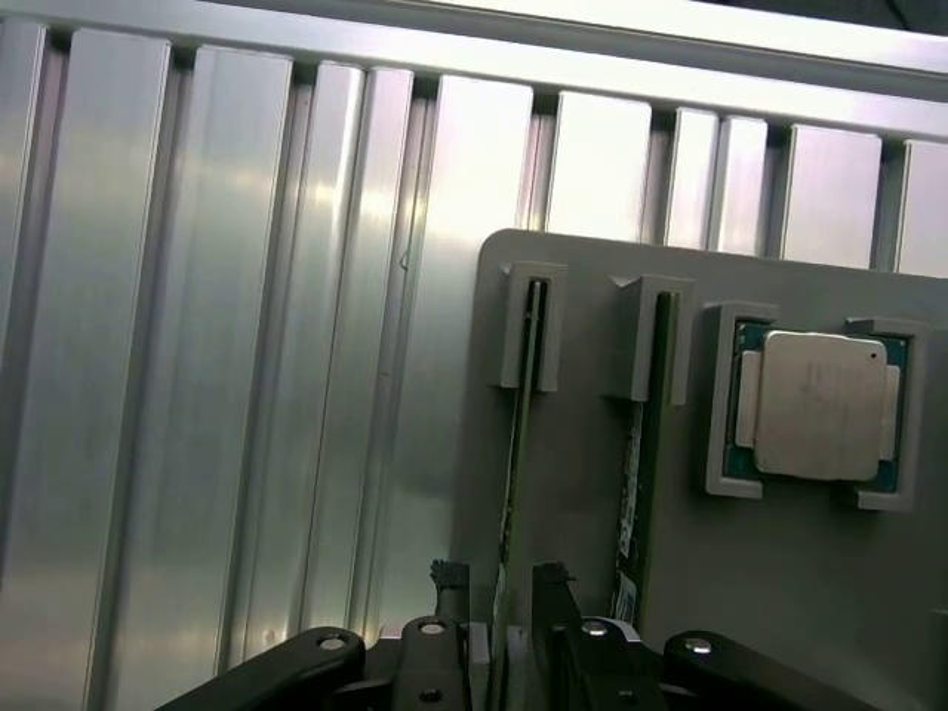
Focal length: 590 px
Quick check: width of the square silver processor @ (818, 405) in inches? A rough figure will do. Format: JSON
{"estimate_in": 2}
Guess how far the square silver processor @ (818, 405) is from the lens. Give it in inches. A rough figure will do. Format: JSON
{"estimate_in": 7}
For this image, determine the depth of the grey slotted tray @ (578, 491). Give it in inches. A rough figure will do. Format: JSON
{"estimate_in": 7}
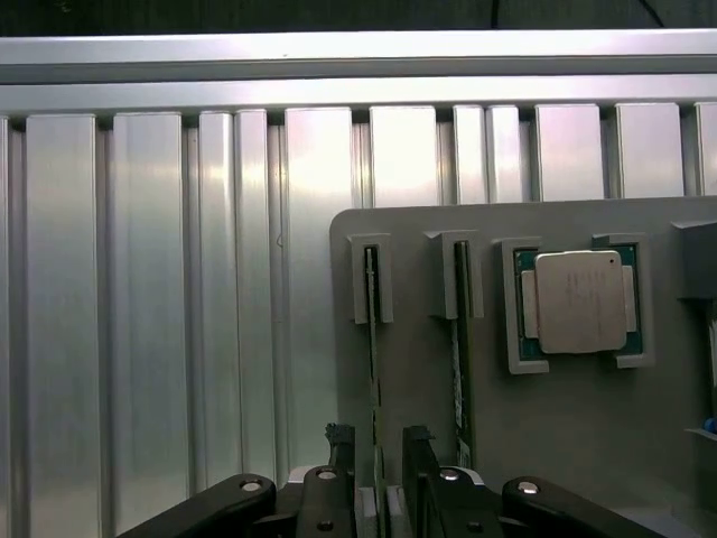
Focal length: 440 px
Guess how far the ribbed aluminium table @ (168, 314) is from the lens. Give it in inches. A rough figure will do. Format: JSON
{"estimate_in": 8}
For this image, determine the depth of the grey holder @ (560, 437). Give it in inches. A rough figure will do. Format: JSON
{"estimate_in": 8}
